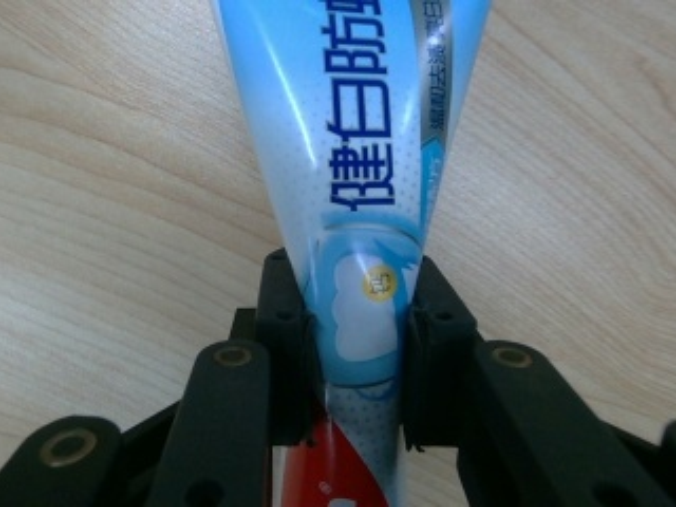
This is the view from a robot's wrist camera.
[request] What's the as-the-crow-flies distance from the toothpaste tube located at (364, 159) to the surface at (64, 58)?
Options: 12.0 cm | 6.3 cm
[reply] 12.0 cm
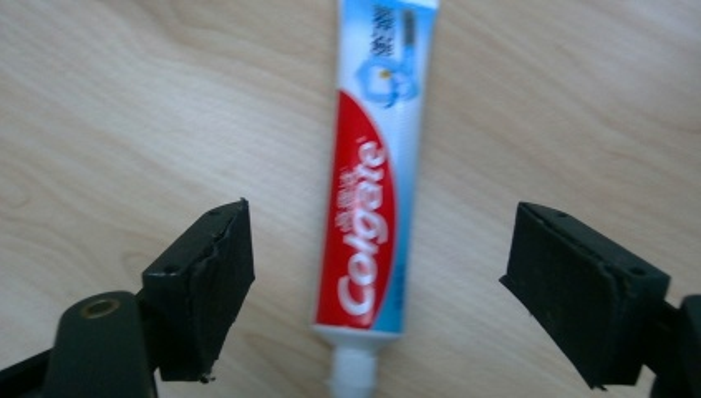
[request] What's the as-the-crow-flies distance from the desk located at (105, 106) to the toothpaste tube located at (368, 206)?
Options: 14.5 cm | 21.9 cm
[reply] 14.5 cm
